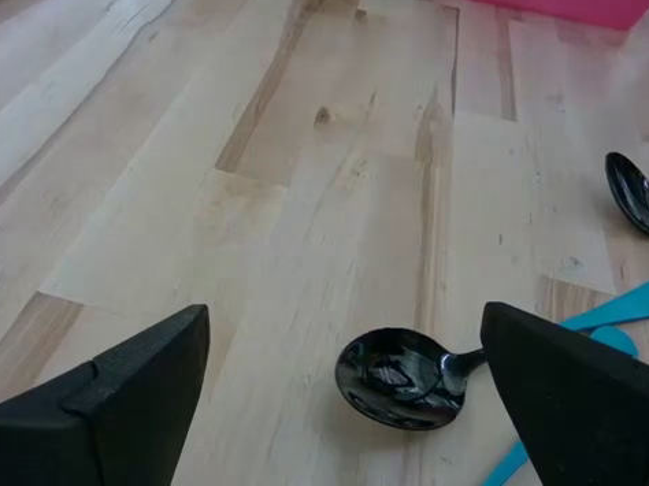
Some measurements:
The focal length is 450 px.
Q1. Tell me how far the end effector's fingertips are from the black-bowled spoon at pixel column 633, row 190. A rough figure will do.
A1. 0.22 m

